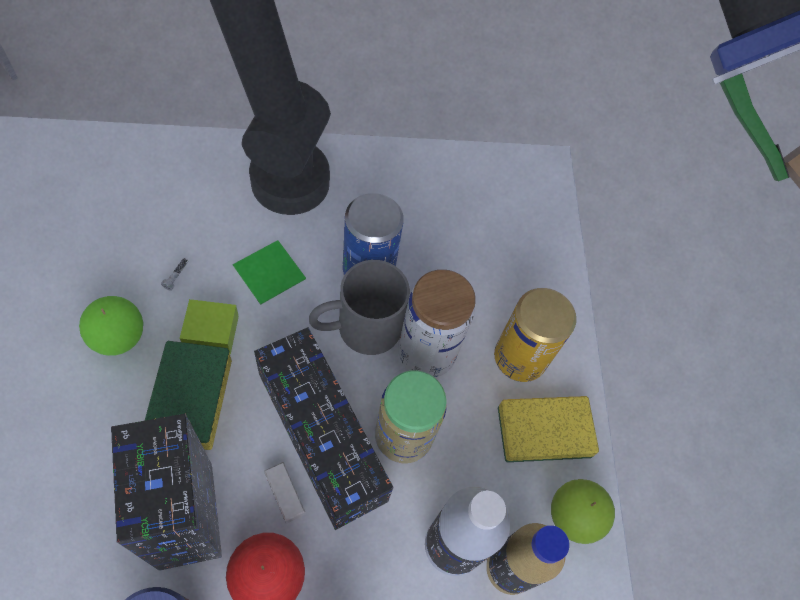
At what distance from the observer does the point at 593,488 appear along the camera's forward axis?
77.2cm

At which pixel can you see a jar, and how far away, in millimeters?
[436,322], 744 millimeters

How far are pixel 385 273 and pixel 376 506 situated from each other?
25.8 cm

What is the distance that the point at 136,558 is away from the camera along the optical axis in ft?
2.474

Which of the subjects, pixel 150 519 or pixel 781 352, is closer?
pixel 150 519

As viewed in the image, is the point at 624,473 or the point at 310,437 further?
the point at 624,473

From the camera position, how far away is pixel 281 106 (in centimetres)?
81.6

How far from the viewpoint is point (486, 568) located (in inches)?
30.71

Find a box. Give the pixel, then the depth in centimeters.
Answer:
[164, 493], 61.7 centimeters

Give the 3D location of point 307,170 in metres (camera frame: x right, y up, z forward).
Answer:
(-0.116, 0.162, 0.928)

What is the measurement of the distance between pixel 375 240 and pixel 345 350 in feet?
0.482

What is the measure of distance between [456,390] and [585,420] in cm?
15.0

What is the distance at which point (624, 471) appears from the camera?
1.504 meters

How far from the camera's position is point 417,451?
2.562 feet

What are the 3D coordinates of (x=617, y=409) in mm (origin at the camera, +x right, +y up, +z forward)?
(460, -231, 1564)

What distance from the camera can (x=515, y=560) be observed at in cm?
67.3

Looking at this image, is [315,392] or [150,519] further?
[315,392]

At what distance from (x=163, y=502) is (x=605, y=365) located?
1185 mm

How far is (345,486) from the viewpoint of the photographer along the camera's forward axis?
736 millimetres
